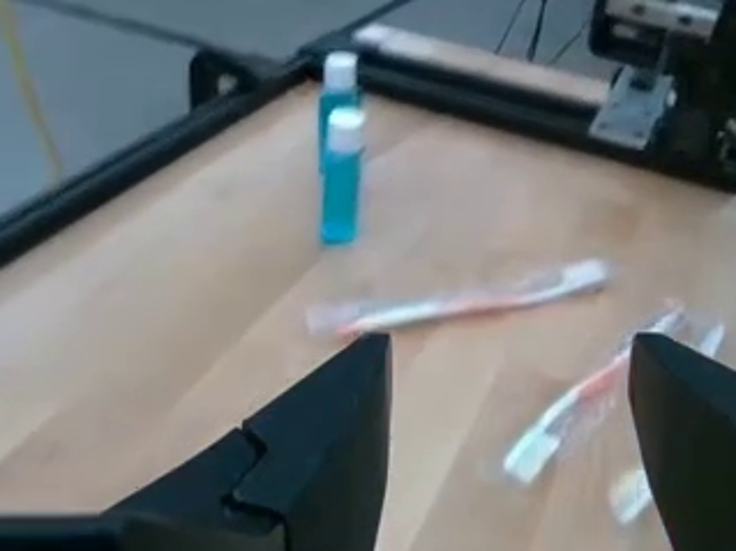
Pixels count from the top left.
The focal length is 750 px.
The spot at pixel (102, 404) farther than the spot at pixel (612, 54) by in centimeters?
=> 5.4
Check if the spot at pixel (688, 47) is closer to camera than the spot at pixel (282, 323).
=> Yes.
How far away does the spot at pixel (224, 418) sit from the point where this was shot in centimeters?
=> 39.4
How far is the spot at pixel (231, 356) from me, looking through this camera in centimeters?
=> 42.9
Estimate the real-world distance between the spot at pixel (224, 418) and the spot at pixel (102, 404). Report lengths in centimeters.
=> 6.3
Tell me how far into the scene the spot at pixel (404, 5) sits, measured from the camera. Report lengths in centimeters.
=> 346.6
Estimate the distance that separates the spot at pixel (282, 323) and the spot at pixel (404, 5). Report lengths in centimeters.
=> 329.4
